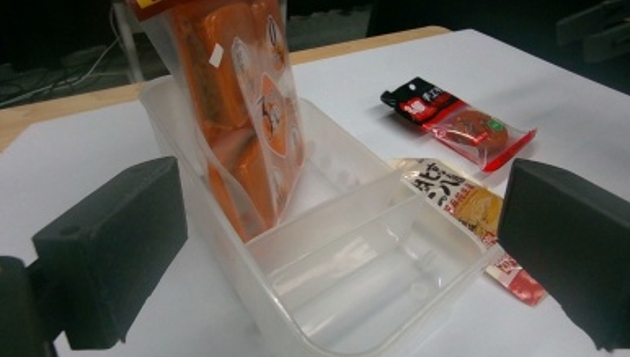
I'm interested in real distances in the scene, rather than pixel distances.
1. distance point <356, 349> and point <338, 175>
14.7 cm
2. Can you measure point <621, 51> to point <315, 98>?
29.7 cm
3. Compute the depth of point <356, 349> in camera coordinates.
21.8 cm
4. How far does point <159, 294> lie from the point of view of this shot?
23.6 cm
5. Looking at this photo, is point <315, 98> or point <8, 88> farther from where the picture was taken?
point <8, 88>
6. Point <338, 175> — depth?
31.5 cm
